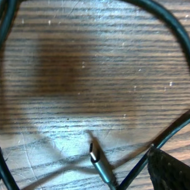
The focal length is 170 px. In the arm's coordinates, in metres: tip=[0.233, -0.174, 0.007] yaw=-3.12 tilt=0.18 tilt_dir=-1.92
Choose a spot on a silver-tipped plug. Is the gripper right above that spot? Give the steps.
Silver-tipped plug: pixel (99, 161)
Going straight down, the gripper lands at: (74, 138)
Gap right in the image ≈ 0.017 m
Gap up in the image ≈ -0.015 m
Image right, in the arm's axes = (cos(yaw), sin(yaw)) = (cos(-3.12), sin(-3.12)) = (-1.000, -0.022)
Image up, in the arm's axes = (-sin(yaw), cos(yaw)) = (0.022, -1.000)
Move = gap right × image right + gap up × image up = 0.017 × (-1.000, -0.022) + (-0.015) × (0.022, -1.000) = (-0.017, 0.015) m
Target = tip + move = (0.233, -0.174) + (-0.017, 0.015) = (0.216, -0.159) m
Length of the move = √((-0.017)² + 0.015²) = 0.023 m
Lined up (within 0.02 m)? 0.023 ≥ 0.02, so no
